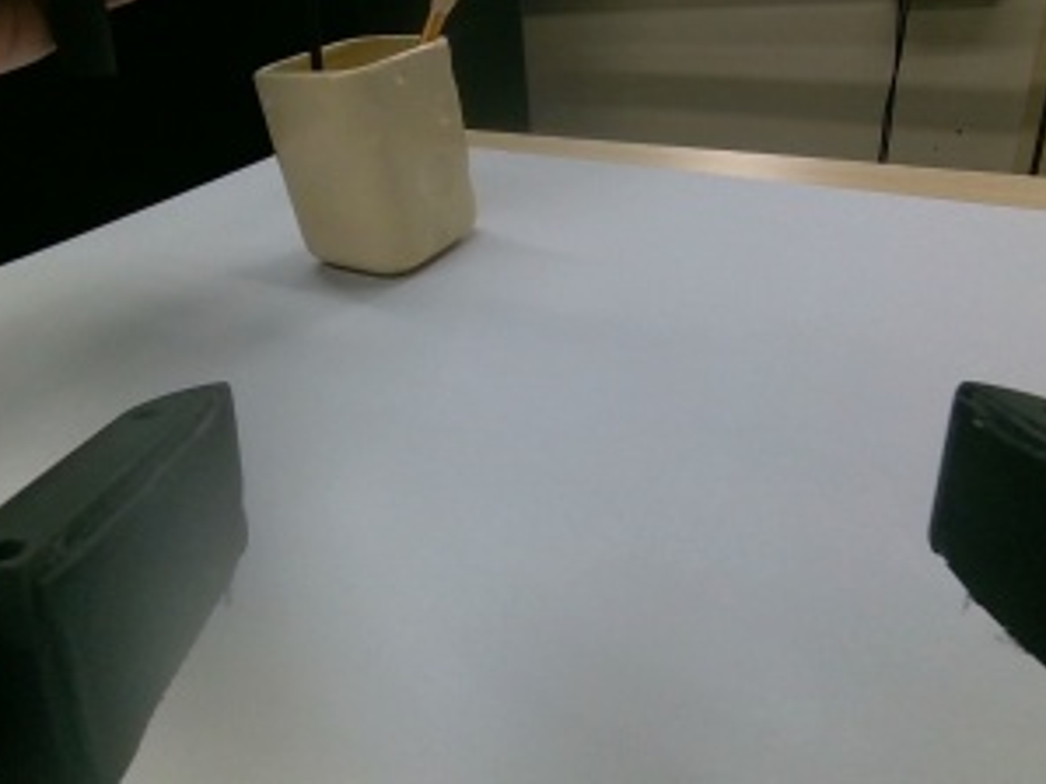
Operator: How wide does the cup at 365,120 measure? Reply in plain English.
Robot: I'd say 0.097 m.
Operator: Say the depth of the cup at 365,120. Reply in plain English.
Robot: Maybe 0.364 m.
